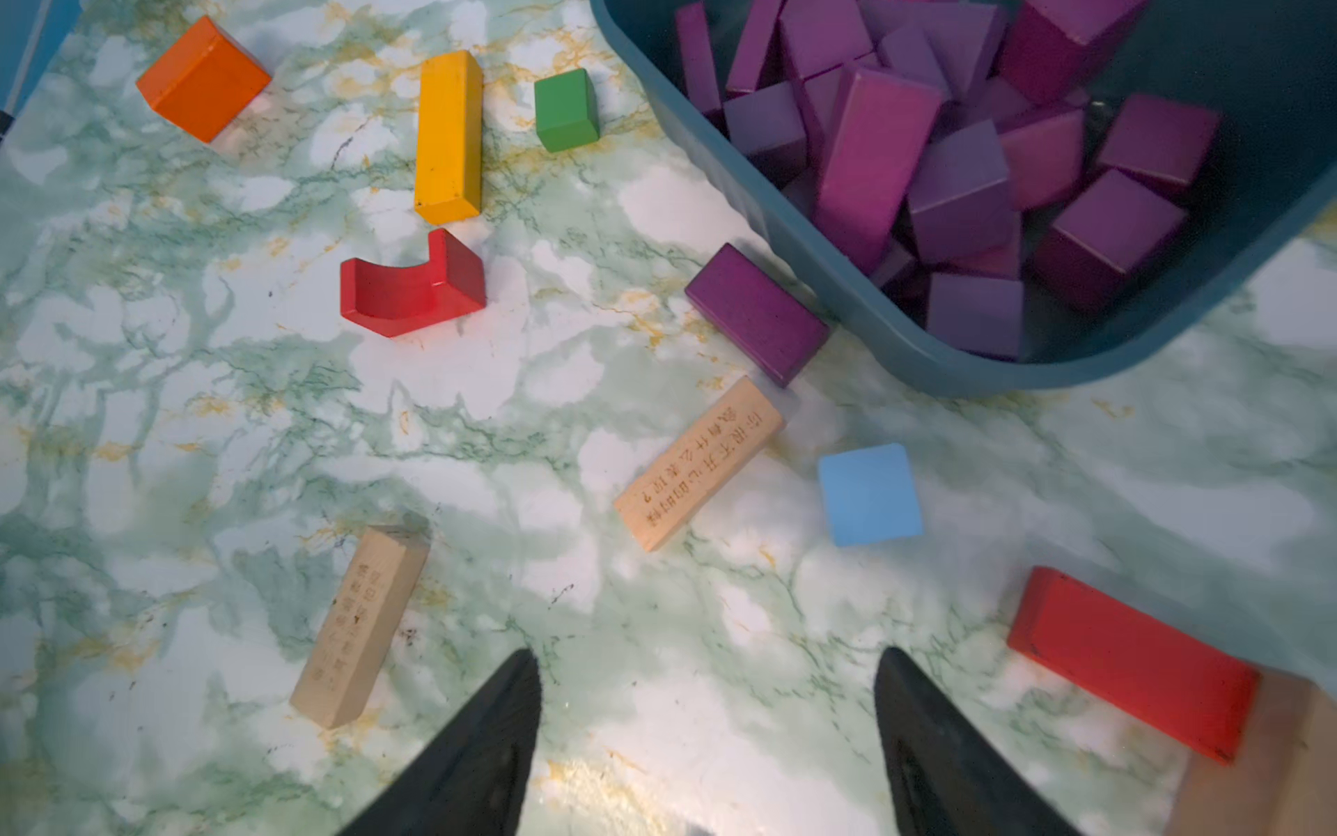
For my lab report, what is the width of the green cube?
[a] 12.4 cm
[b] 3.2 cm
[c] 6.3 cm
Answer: b
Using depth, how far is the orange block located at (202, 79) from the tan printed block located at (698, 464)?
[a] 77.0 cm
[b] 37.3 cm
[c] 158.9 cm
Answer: b
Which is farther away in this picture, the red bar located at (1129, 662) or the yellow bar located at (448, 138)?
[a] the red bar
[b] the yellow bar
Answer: b
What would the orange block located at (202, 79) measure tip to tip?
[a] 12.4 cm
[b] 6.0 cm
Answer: b
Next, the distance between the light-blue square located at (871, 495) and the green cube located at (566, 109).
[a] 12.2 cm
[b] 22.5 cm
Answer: b
